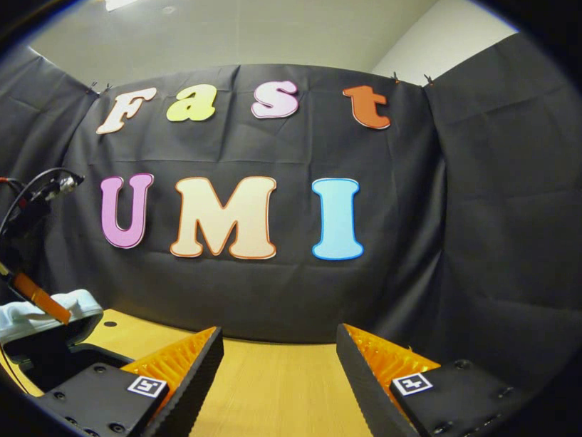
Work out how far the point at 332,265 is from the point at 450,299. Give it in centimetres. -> 51.8 cm
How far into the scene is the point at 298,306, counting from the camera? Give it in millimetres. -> 702 mm
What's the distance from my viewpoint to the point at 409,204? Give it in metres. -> 0.771 m
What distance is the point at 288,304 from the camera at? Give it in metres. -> 0.703 m
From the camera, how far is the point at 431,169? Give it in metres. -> 0.815 m
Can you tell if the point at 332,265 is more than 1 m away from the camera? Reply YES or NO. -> NO
